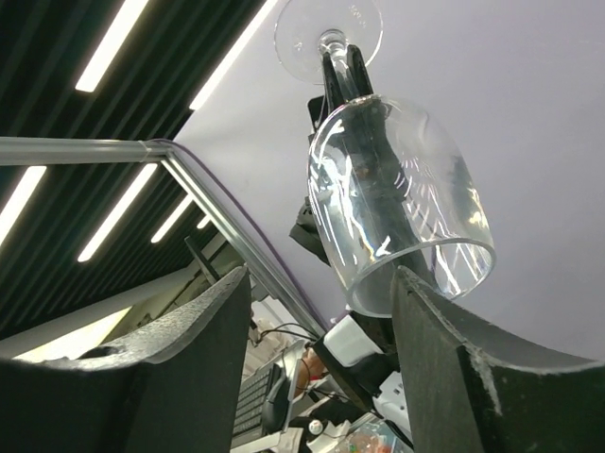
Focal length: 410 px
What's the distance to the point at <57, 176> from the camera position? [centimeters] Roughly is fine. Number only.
258
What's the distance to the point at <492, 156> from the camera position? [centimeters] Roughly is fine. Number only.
67
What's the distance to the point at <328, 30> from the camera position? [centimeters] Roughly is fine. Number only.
26
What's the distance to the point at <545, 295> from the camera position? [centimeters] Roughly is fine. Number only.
68
